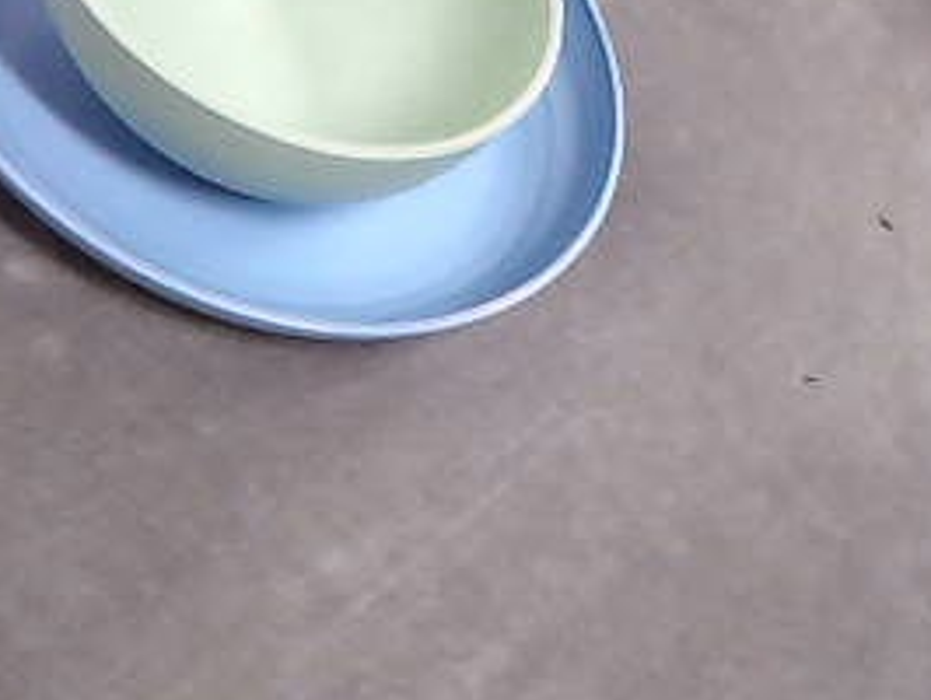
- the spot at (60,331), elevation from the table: 0 mm
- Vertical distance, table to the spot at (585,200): 18 mm
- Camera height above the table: 339 mm
